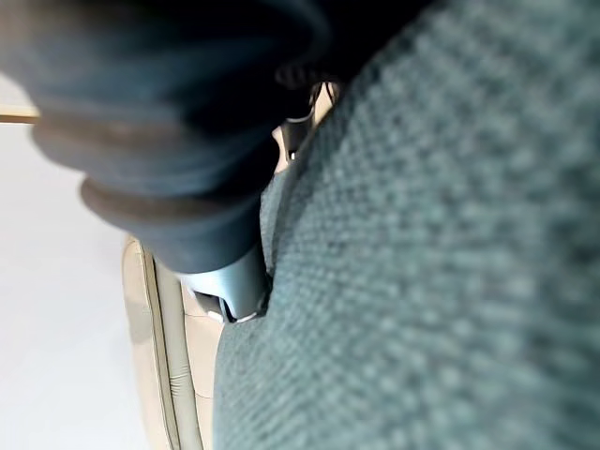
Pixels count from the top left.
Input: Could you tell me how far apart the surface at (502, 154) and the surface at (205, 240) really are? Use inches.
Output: I get 2 in.
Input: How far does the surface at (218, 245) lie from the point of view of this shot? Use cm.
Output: 6 cm.
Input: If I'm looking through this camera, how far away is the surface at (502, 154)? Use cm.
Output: About 4 cm.
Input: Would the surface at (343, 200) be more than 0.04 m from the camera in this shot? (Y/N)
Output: Y.
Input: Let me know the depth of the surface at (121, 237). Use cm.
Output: Somewhere near 83 cm.
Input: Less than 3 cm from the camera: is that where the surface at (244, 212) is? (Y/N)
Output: N.
